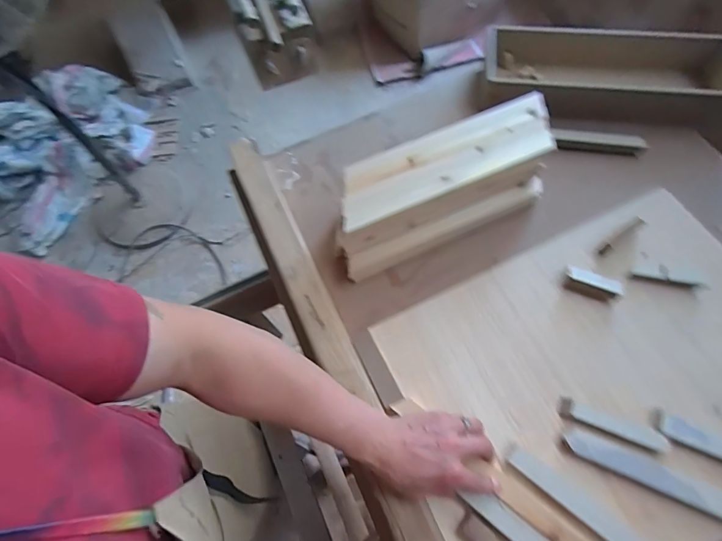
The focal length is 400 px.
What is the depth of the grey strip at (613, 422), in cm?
52.9
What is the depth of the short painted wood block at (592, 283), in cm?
60.7
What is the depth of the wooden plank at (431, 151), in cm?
61.5
